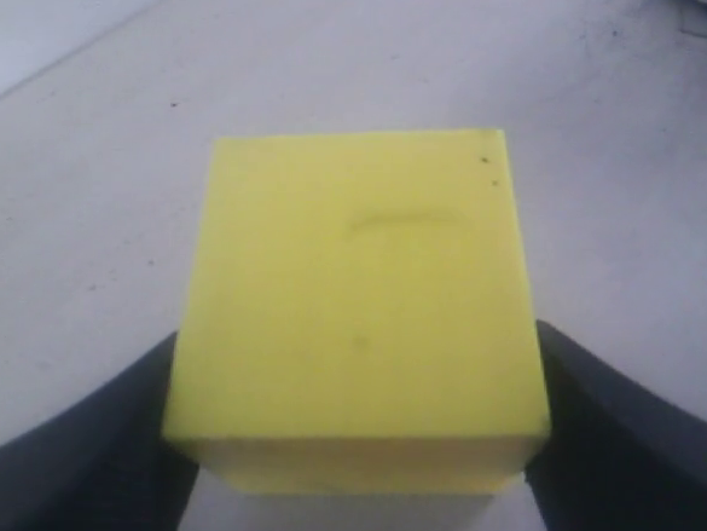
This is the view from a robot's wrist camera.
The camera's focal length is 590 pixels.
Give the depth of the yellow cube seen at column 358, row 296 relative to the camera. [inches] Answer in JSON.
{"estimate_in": 4.0}
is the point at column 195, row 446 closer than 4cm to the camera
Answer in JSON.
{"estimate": false}
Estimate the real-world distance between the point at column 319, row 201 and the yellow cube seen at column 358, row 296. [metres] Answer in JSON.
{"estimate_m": 0.022}
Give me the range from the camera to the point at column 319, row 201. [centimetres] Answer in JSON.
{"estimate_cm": 11.2}
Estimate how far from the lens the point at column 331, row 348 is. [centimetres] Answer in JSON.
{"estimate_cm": 9.8}
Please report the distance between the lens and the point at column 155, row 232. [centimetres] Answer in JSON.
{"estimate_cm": 19.8}
